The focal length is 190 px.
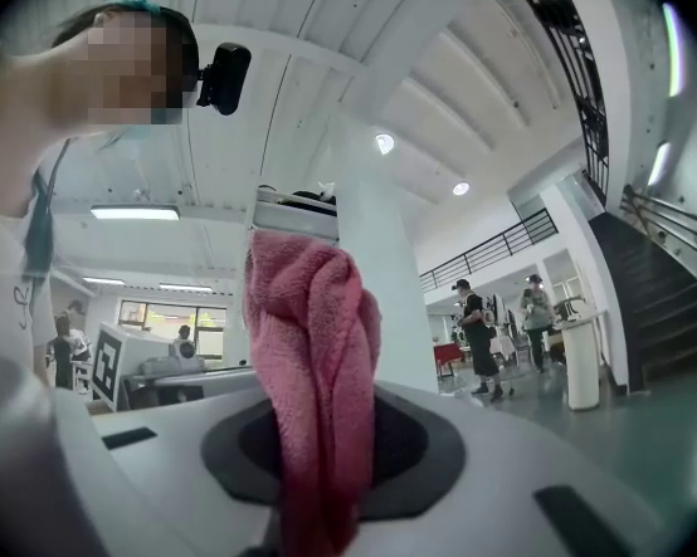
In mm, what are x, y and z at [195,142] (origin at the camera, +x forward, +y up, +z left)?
(1205, 1219, 1337)

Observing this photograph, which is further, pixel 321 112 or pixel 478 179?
pixel 478 179

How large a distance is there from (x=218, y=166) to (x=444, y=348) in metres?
4.26

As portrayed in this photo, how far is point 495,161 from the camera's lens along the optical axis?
4.64 meters

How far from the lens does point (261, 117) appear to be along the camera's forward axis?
3.897 ft

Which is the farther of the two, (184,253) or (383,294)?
(184,253)

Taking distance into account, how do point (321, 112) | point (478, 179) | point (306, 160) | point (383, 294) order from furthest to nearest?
1. point (478, 179)
2. point (306, 160)
3. point (321, 112)
4. point (383, 294)

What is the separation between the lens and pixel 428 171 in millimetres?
5173

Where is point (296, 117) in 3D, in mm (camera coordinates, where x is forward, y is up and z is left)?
(1252, 1300, 413)

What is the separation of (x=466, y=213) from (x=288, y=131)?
6.36 m

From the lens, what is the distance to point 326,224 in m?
1.07

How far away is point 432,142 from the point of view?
4.35 meters

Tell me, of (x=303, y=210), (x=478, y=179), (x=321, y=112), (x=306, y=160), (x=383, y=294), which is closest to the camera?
(x=383, y=294)

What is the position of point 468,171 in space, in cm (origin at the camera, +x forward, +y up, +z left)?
(525.9, 355.6, -394.5)

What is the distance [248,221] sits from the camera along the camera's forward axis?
730mm

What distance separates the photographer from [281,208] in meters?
0.92

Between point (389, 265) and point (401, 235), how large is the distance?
0.18m

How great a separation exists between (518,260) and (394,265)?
557.9cm

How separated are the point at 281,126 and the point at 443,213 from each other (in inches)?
264.61

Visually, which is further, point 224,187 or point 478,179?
point 478,179

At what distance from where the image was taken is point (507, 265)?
14.431ft

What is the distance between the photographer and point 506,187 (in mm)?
4473

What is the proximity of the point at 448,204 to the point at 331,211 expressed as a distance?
6926mm
